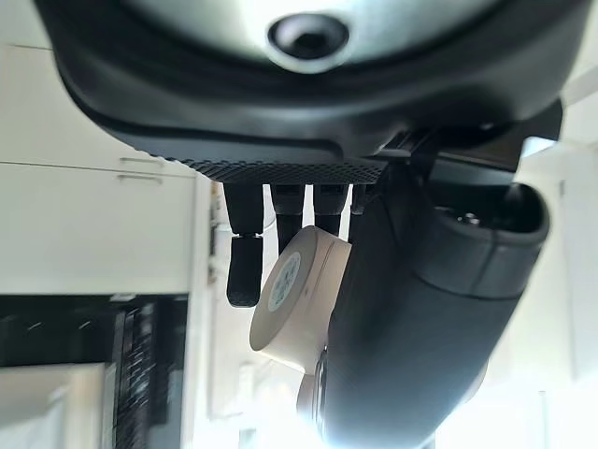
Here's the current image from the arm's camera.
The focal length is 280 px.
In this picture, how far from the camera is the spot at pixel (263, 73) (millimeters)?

46 mm from the camera.

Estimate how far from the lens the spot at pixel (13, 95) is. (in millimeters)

845 mm, roughly.

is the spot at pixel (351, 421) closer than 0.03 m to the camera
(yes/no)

no

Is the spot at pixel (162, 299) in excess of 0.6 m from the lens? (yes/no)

yes

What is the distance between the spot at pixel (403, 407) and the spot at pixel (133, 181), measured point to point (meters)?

It comes to 1.051 m.

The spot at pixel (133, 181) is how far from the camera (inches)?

The spot at pixel (133, 181) sits about 35.9 in away.

